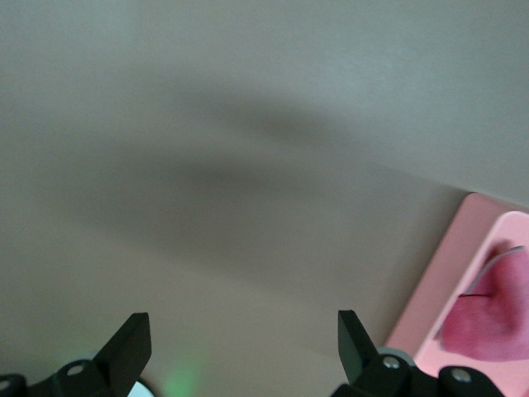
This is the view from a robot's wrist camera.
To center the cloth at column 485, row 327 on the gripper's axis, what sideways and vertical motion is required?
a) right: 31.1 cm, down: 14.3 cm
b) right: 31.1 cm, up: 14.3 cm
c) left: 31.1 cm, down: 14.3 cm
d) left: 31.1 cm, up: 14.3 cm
a
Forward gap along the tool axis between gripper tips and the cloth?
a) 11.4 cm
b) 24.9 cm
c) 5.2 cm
b
